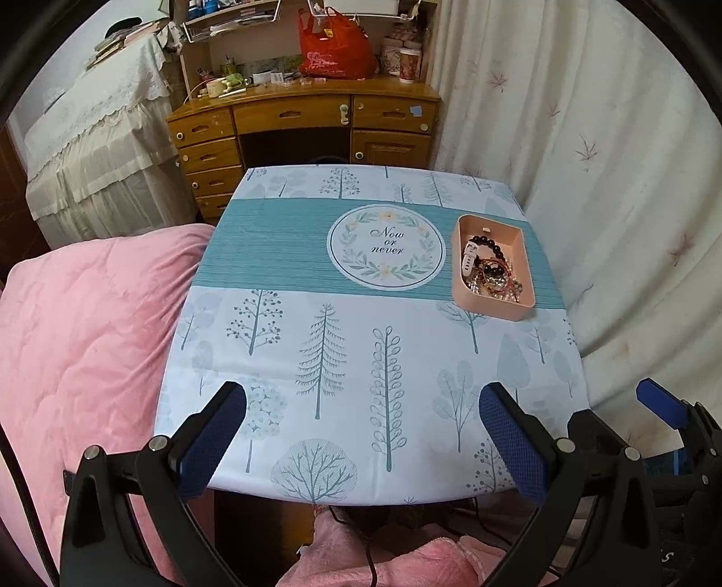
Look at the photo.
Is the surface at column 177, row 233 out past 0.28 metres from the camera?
Yes.
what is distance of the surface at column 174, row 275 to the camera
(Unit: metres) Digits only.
0.591
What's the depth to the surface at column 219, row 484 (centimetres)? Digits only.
26.4
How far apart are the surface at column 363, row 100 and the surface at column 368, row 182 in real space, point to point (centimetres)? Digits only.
60.0
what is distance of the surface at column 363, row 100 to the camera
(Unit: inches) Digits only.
33.9
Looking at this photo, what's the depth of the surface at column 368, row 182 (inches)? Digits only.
22.4
